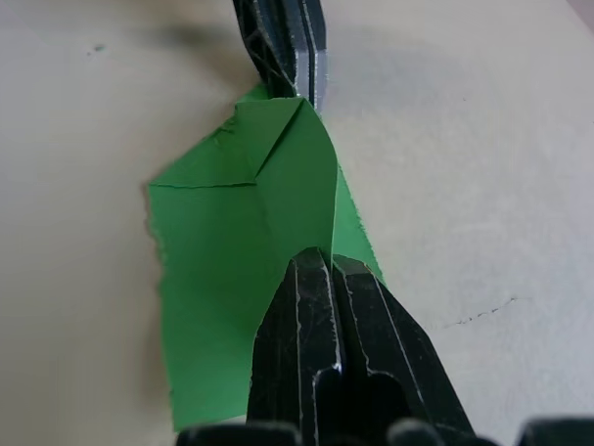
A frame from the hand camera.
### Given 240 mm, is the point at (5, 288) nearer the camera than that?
Yes.

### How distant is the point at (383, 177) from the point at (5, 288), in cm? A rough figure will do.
Roughly 13 cm in a straight line.

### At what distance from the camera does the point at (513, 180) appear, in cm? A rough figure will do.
Approximately 17 cm.

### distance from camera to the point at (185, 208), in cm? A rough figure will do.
Roughly 13 cm.

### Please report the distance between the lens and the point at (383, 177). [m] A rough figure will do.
Somewhere near 0.15 m.

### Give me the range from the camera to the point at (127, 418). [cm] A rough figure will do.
9 cm from the camera.

